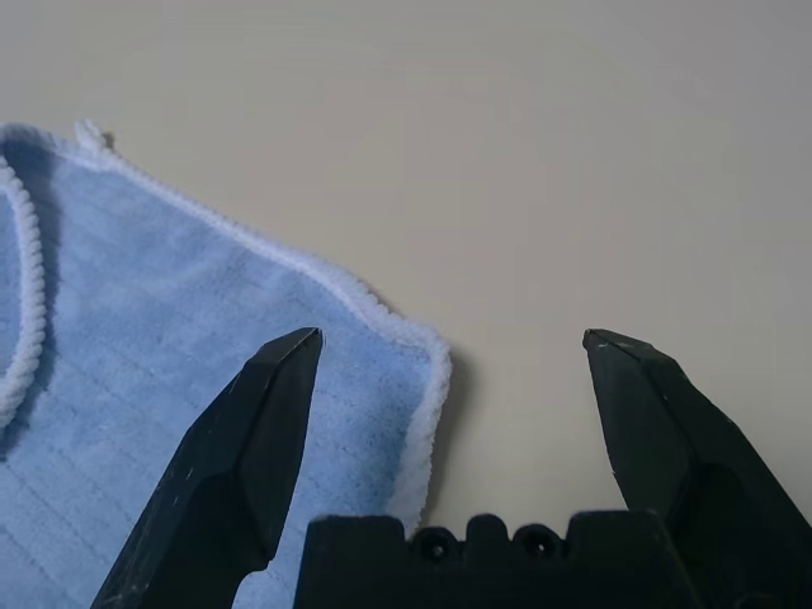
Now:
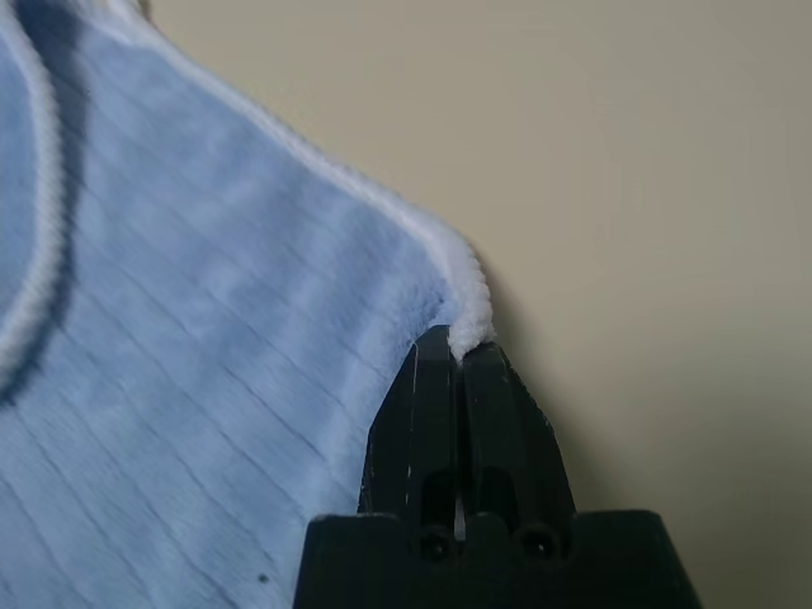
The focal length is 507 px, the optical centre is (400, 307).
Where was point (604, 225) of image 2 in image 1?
[469, 247]
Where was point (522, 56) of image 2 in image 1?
[398, 137]
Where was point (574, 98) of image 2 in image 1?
[439, 162]
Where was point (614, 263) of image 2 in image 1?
[479, 273]
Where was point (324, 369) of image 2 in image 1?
hidden
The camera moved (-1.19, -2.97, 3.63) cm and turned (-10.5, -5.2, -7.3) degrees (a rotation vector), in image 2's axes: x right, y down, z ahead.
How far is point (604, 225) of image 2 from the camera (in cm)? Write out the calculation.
Match in image 1: (469, 247)
Lens distortion: small
Without the rotation = (469, 247) rotated by (10.5, 5.2, 7.3) degrees = (534, 161)
Parallax in x = 534 − 604 = -70 px
Pixels from centre = 534 − 400 = 134 px
Depth = (focal length × move right − pixels from centre × move ahead) / parallax = (507 × (-1.19) − 134 × 3.63) / (-70) = (-603.33 − 486.42) / (-70) = -1089.75 / (-70) = 15.6 cm
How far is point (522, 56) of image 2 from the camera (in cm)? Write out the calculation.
Match in image 1: (398, 137)
Lens distortion: small
Without the rotation = (398, 137) rotated by (10.5, 5.2, 7.3) degrees = (476, 29)
Parallax in x = 476 − 522 = -46 px
Pixels from centre = 476 − 400 = 76 px
Depth = (focal length × move right − pixels from centre × move ahead) / parallax = (507 × (-1.19) − 76 × 3.63) / (-46) = (-603.33 − 275.88) / (-46) = -879.21 / (-46) = 19.1 cm
